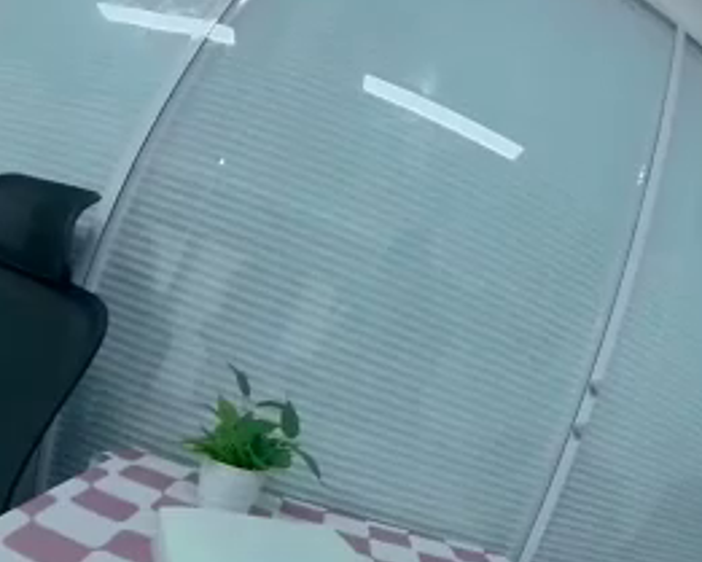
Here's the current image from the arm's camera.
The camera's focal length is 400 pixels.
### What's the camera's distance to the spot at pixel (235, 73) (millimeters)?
It's about 889 mm away.

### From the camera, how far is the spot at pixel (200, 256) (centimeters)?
I'd estimate 81.7 cm.

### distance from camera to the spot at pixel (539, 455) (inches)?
Looks like 30.3 in.

